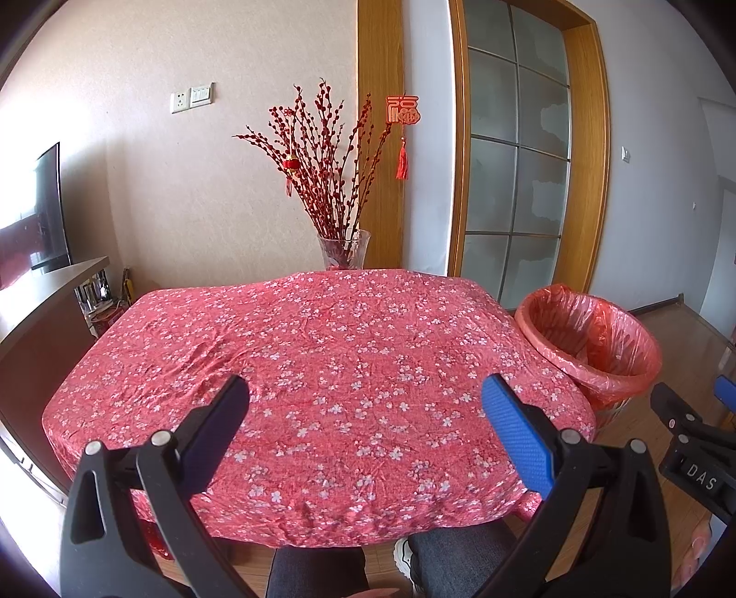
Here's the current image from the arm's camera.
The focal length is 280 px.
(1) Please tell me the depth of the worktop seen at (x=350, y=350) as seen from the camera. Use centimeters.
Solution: 34.0 cm
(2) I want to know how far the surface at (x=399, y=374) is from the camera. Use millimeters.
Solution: 303 mm
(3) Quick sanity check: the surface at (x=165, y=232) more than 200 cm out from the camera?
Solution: No
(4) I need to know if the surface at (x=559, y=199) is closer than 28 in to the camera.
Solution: No
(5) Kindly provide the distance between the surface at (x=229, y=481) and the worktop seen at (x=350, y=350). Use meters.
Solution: 0.208 m
